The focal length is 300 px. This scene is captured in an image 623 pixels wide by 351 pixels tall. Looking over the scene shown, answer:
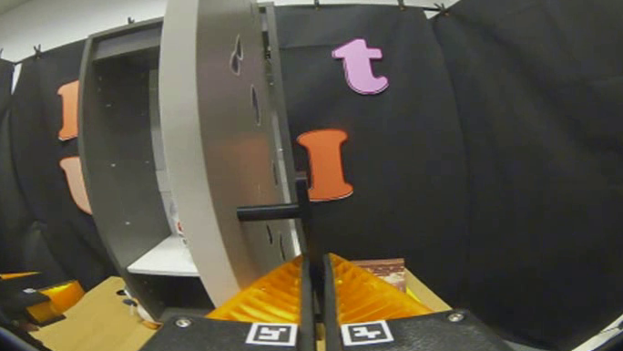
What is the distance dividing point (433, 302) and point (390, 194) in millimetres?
548

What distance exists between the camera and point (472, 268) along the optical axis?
1169 mm

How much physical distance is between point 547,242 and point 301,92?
119.6 centimetres

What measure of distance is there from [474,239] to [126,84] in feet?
4.881

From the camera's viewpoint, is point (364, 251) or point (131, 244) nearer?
point (131, 244)

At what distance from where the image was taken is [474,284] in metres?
1.158

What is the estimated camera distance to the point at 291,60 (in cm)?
107.0

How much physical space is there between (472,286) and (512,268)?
27.0 cm

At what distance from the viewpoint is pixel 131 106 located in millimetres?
671

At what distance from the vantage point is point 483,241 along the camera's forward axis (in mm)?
1115

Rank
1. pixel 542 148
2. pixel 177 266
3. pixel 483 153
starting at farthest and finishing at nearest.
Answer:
pixel 483 153 > pixel 542 148 > pixel 177 266

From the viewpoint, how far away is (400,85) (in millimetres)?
1125

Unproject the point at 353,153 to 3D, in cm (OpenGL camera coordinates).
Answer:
(16.7, 9.6, -112.4)

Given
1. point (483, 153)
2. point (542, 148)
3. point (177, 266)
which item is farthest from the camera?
point (483, 153)

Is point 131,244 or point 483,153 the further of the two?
point 483,153

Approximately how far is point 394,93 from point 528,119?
57.2 cm

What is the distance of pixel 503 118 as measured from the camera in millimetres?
959

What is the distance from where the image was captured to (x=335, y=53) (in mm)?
1082

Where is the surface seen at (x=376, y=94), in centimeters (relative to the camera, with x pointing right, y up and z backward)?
(26.8, 37.1, -111.6)

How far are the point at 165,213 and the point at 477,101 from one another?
131.0cm

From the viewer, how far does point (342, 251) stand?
115.4cm

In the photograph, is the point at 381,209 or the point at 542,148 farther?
the point at 381,209

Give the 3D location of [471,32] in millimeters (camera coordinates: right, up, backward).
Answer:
(716, 695, -990)
